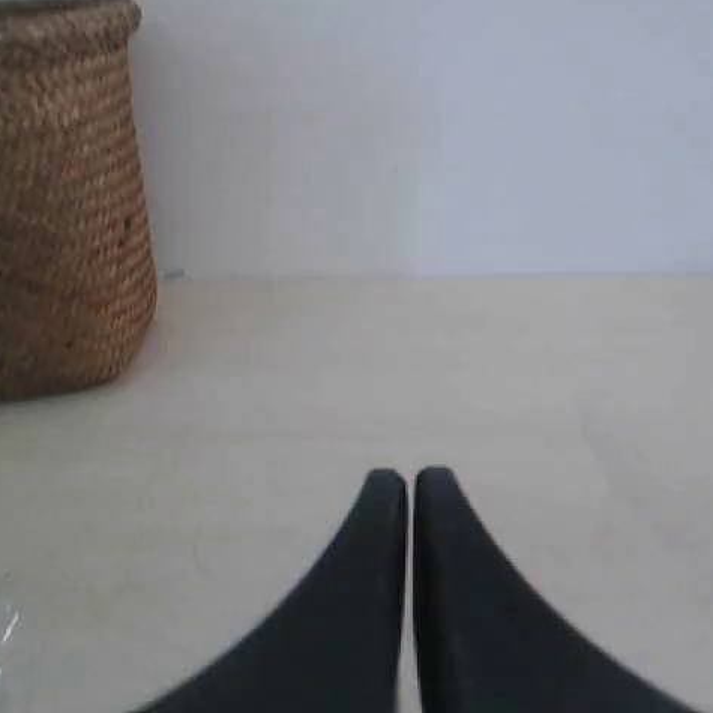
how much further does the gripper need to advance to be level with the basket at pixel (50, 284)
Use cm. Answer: Approximately 36.2 centimeters
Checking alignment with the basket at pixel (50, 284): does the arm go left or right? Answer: Left
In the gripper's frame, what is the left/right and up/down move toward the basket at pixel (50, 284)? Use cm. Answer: Left 23.5 centimeters, then down 7.5 centimeters
